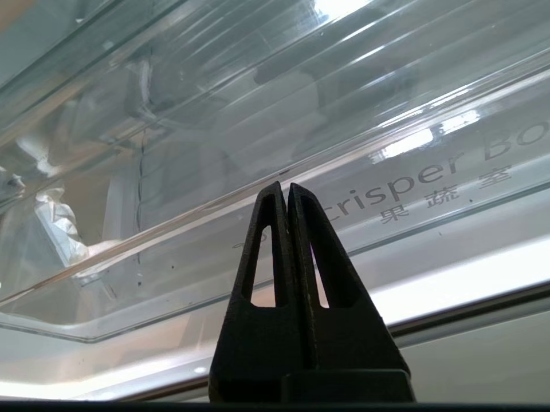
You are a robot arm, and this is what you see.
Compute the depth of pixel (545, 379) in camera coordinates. About 17.2 cm
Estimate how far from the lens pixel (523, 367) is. About 17.7 cm
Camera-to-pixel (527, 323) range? About 18.4 cm
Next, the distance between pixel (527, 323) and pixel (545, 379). About 2.5 cm
